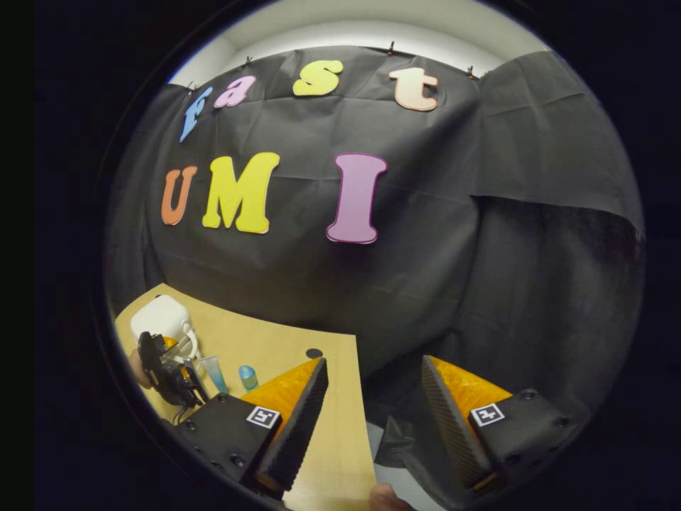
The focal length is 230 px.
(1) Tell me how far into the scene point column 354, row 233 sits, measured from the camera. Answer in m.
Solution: 0.757 metres
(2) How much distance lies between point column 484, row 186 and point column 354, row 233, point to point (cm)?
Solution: 49.4 centimetres
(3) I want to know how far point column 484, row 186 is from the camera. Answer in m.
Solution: 0.664 metres
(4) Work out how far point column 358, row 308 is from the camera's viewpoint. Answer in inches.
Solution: 32.2 inches
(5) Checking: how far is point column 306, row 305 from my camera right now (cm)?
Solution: 82.2 centimetres
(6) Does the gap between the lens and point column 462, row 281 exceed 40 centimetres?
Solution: yes
